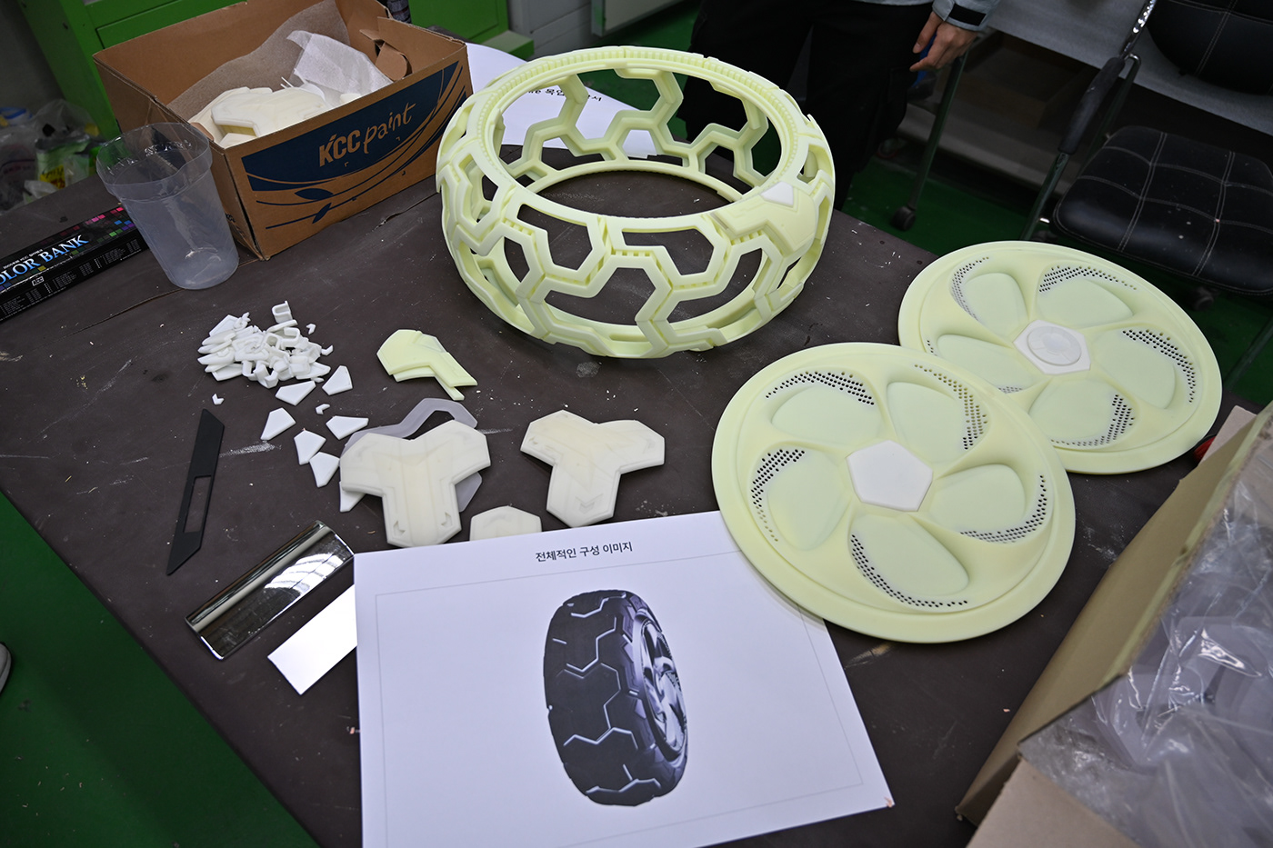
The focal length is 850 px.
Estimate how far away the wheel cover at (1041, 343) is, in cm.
103.3
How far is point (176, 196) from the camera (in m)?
0.976
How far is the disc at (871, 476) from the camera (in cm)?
89.3
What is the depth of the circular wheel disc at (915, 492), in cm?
89.3
